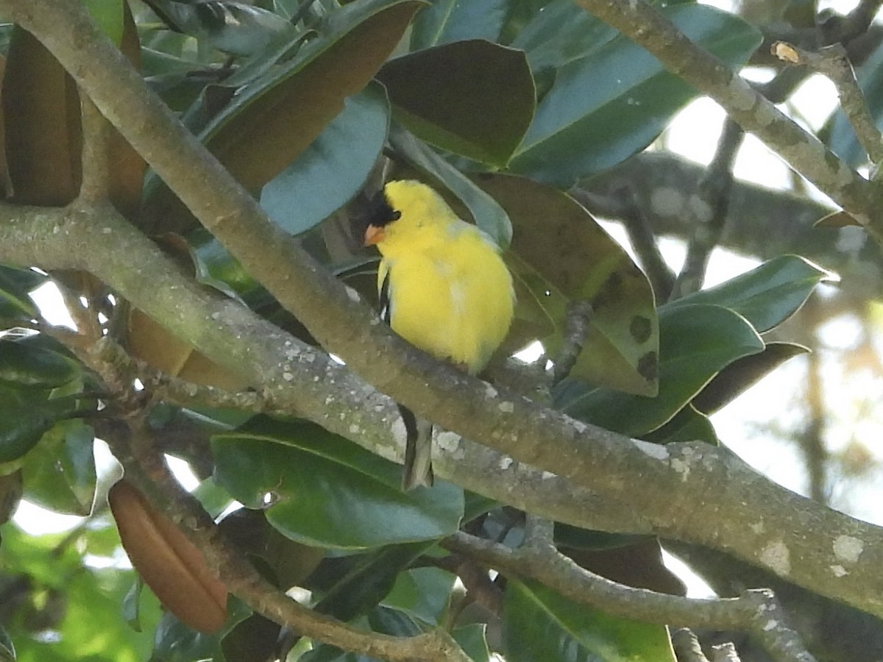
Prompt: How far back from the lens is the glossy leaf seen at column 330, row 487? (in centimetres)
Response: 56.5

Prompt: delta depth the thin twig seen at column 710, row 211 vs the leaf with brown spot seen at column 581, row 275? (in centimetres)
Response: 19.8

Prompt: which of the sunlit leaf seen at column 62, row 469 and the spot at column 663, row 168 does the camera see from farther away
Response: spot at column 663, row 168

